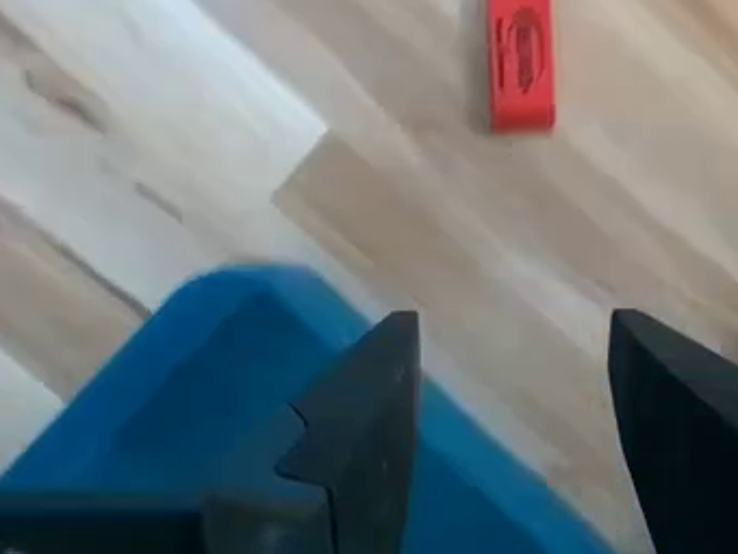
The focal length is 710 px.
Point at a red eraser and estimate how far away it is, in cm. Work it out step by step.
Location: (519, 48)
Endpoints: (486, 54), (553, 51)
Apparent size = √((553 − 486)² + (54 − 51)²) = 67 px
Physical size ≈ 2.2 cm
Distance = focal length × physical size ÷ apparent size = 710 × 2.2 ÷ 67 = 23.3 cm
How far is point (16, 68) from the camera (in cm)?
22.7
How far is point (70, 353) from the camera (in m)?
0.238
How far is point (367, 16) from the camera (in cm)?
22.9
